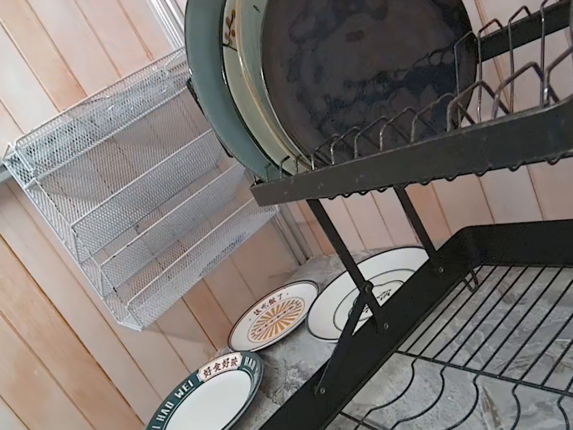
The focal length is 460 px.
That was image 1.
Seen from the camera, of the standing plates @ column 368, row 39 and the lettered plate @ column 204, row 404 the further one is the lettered plate.
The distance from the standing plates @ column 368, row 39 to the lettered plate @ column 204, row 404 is 19in.
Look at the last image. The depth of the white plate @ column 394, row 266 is 27in.
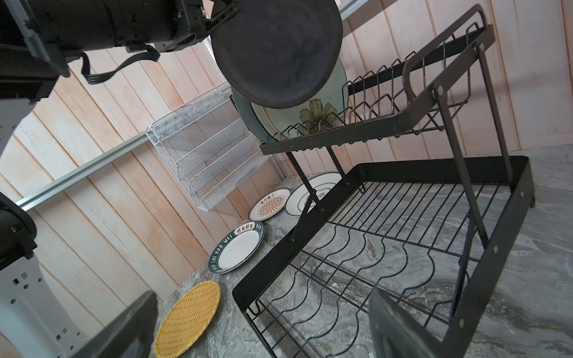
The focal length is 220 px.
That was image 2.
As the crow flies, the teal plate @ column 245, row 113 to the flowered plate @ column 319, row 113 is 5in.
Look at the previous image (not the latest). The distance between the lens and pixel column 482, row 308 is 20in.
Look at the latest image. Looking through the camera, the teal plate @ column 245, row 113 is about 14in away.
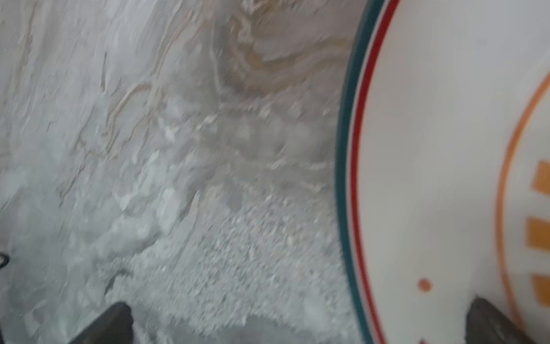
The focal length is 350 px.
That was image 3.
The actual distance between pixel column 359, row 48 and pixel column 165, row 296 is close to 6in.
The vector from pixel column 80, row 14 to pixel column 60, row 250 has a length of 6in.
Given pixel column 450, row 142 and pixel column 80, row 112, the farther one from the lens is pixel column 80, row 112.
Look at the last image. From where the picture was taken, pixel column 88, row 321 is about 10in away.
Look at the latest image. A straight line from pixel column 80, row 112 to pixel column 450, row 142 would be 9in long.
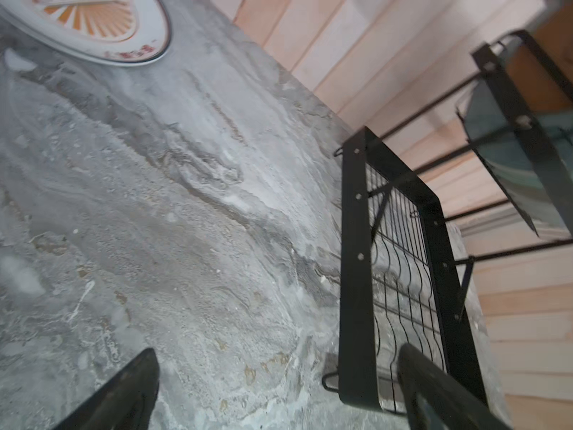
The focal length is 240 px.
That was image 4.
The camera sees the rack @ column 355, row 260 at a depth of 13in.
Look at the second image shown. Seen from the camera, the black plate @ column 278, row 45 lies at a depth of 12in.
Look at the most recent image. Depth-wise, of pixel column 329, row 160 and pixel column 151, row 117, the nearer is pixel column 151, row 117.
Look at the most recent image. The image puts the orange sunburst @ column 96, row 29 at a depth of 10in.
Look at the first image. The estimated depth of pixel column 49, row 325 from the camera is 28in.
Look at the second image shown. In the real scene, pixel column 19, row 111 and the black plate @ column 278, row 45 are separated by 12in, point to point.
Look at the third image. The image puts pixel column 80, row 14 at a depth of 9in.
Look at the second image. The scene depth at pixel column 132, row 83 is 26in.
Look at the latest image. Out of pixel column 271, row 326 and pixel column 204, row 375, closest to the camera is pixel column 204, row 375.
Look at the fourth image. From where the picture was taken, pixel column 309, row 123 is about 18in away.
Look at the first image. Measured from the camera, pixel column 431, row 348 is 19in away.
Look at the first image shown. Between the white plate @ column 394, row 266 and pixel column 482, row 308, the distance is 7in.
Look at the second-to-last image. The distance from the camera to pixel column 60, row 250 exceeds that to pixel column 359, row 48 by 7in.
